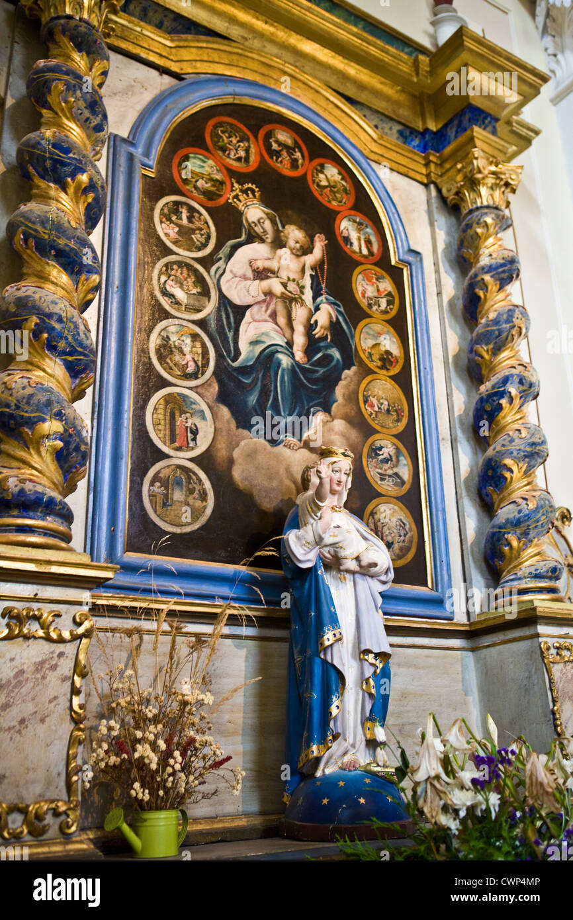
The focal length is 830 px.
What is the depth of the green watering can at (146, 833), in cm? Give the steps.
Opposite edges: (104, 827), (187, 828)
Actual size ≈ 31.5 cm
Apparent size = √((187 - 104)² + (828 - 827)²) = 83 px
Depth = focal length × actual size / apparent size = 830 × 31.5 / 83 = 315.0 cm
